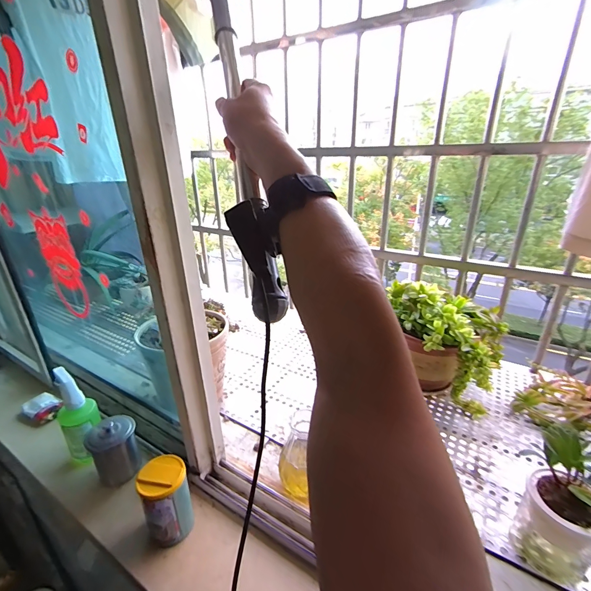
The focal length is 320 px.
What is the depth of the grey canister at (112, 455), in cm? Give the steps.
Edges: (112, 415), (112, 487)
Physical span ≈ 12.8 cm
Apparent span = 487 - 415 = 72 px
Depth = focal length × physical span / apparent span = 320 × 12.8 / 72 = 56.9 cm
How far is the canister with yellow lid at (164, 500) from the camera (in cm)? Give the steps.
Edges: (157, 456), (172, 546)
Physical span ≈ 13.7 cm
Apparent span = √((172 - 157)² + (546 - 456)²) = 91 px
Depth = focal length × physical span / apparent span = 320 × 13.7 / 91 = 48.2 cm
